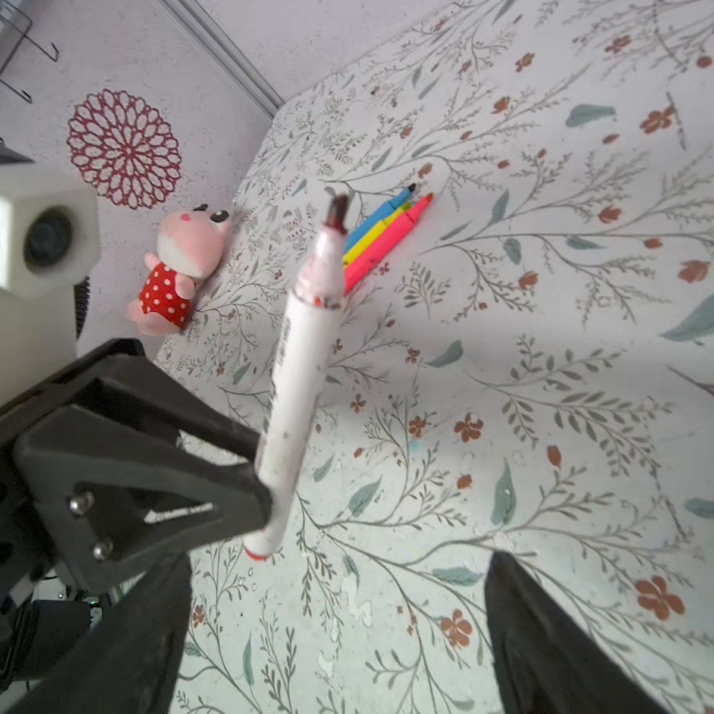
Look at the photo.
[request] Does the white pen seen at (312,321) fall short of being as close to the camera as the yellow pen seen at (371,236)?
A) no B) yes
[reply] A
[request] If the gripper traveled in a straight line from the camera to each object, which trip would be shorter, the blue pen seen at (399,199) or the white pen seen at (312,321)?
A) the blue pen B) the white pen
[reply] B
